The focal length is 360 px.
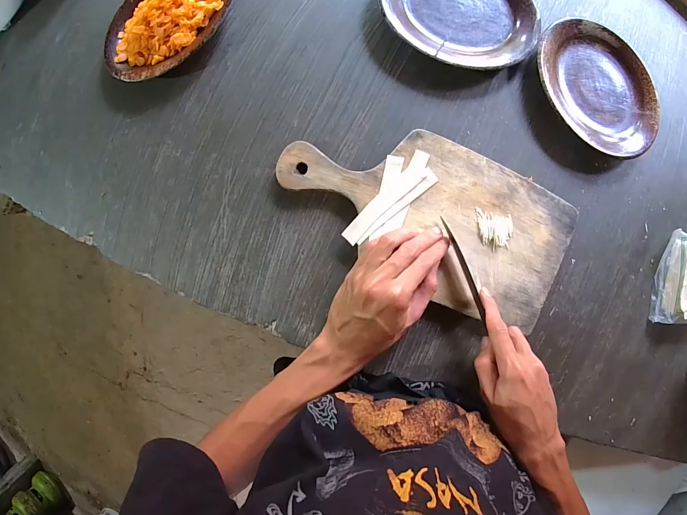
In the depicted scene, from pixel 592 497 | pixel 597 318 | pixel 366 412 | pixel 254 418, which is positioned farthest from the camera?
pixel 592 497

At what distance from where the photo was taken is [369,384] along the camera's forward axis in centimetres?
37.5

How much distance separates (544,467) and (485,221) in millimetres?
264

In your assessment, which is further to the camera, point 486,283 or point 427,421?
point 486,283

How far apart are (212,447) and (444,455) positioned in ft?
0.807

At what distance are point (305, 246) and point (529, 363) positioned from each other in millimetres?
253

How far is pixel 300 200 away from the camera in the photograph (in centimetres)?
37.2

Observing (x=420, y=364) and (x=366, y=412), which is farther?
(x=420, y=364)

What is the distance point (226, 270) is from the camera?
380mm

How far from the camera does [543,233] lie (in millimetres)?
351

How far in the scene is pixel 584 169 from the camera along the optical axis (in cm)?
35.4

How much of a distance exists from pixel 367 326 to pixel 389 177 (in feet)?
0.480

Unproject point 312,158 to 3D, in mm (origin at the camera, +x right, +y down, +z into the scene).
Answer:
(-33, -100, 355)

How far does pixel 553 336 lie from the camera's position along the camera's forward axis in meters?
0.375

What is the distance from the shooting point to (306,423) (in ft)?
0.959

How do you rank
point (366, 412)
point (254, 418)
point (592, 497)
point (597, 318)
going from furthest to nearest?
1. point (592, 497)
2. point (597, 318)
3. point (254, 418)
4. point (366, 412)

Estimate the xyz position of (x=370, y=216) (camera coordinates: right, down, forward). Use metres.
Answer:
(0.026, -0.040, 0.352)

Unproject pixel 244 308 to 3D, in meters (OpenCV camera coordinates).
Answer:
(-0.110, 0.054, 0.383)

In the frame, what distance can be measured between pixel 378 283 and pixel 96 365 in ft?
5.980

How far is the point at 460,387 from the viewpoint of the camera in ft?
1.223

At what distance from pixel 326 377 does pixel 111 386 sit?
5.659ft

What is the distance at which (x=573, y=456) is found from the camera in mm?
465
